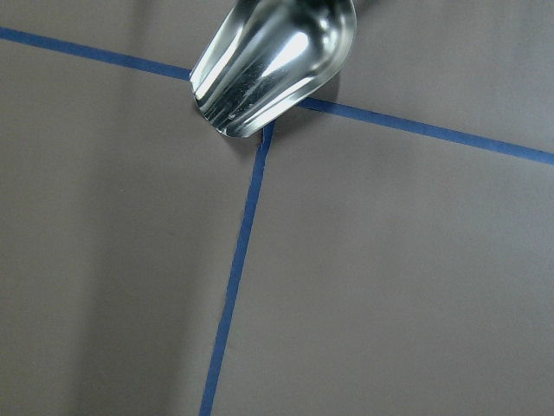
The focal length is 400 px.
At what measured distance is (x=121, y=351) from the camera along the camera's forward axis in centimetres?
35.2

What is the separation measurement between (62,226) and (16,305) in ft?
0.263

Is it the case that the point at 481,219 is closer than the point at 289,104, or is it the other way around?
the point at 289,104

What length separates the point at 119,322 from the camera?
352 millimetres

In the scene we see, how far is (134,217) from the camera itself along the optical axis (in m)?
0.351

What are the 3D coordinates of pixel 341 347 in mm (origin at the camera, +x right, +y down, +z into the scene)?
(57, 126, 359)

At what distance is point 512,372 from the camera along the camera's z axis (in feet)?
1.197

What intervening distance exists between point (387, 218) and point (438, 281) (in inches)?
2.88

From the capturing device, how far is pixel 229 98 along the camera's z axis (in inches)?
13.25

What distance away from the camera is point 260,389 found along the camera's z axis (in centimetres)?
35.7

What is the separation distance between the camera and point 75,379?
0.351m

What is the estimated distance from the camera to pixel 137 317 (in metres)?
0.352

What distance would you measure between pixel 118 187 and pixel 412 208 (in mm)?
261

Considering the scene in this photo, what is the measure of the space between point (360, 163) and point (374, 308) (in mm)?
131

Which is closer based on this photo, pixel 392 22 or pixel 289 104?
pixel 289 104

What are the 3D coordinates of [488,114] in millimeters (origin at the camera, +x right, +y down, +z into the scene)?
(189, -83, 360)

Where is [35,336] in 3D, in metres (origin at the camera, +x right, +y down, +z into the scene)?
(-0.213, 0.114, 0.349)

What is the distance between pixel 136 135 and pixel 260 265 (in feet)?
0.518

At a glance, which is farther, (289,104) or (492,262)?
(492,262)

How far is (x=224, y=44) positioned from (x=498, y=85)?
24.5 cm

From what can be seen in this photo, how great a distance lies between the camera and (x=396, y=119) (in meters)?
0.357
